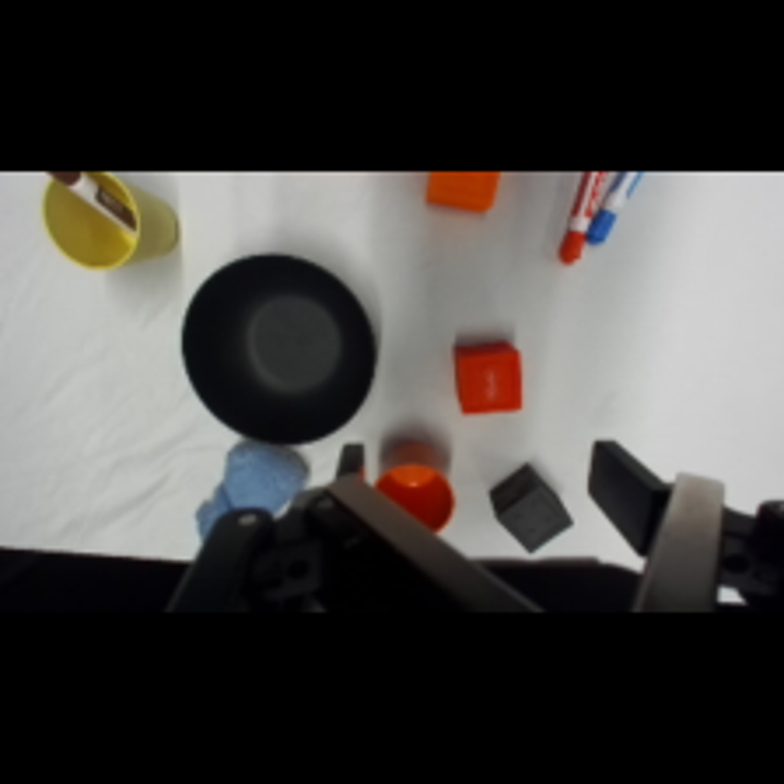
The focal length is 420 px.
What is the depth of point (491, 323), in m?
0.430
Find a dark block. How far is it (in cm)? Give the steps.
Position in the image: (530, 505)
Opposite edges: (507, 481), (550, 536)
Apparent size = √((550 − 507)² + (536 − 481)²) = 70 px
Real size ≈ 7.0 cm
Distance from the camera = focal length × real size ÷ apparent size = 420 × 7.0 ÷ 70 = 42.0 cm
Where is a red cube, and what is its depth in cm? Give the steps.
Position in the image: (488, 376)
Opposite edges: (456, 374), (519, 374)
Apparent size = 519 − 456 = 63 px
Real size ≈ 5.8 cm
Distance from the camera = focal length × real size ÷ apparent size = 420 × 5.8 ÷ 63 = 38.7 cm
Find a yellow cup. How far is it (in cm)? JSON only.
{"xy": [110, 218], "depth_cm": 36.6}
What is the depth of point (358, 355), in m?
0.423
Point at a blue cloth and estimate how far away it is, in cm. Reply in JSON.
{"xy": [253, 481], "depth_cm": 43.5}
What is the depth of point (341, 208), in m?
0.406
